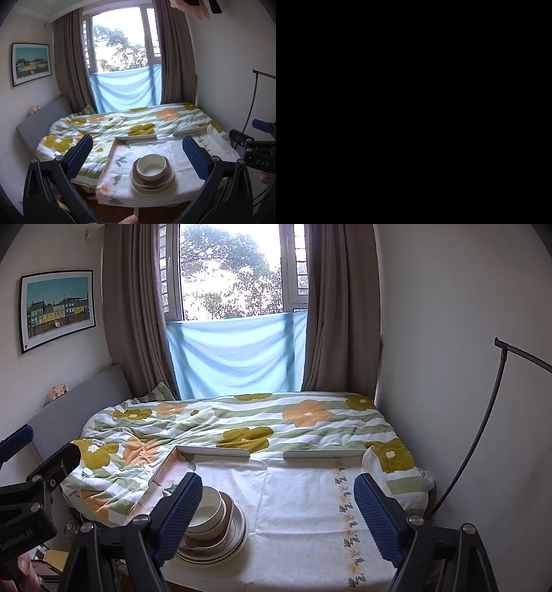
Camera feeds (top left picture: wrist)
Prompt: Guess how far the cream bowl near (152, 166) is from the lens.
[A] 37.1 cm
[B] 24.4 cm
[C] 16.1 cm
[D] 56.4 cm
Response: A

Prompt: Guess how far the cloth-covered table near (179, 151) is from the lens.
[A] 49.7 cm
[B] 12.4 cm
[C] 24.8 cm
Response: A

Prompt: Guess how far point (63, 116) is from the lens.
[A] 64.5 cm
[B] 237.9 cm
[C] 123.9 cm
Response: C

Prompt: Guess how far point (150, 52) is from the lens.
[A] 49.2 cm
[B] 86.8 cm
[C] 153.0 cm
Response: C

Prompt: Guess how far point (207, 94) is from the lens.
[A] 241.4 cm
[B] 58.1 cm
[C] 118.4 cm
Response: C

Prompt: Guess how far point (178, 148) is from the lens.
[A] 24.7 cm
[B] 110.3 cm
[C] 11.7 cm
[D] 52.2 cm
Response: D

